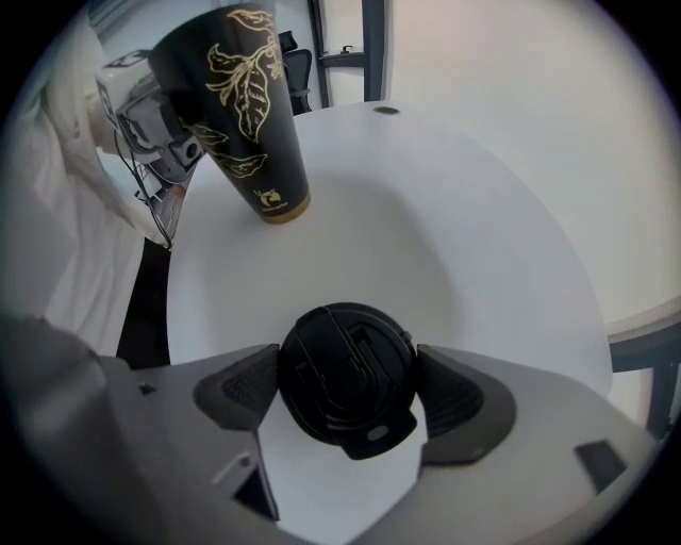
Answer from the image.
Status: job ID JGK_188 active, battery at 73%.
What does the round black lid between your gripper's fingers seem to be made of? It seems to be made of plastic.
please estimate depth for the spot at pixel (477, 164)
Use centimeters. Around 20.4 centimeters.
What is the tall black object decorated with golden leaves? A cup
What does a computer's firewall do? A firewall monitors network traffic and blocks connections that its rules don't allow.
How long would a straight line from the black lid seen at (346, 373) to the spot at pixel (383, 198) be in centimeters? Around 17.5 centimeters.
Can you see whether the spot at pixel (383, 198) or the black lid seen at (346, 373) is farther from the camera? The spot at pixel (383, 198).
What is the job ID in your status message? The job ID is JGK_188.
Would you say the spot at pixel (374, 122) is behind the spot at pixel (343, 413), depth-wise, from the camera's view? (yes/no) Yes.
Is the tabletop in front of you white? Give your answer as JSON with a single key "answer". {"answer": "yes"}
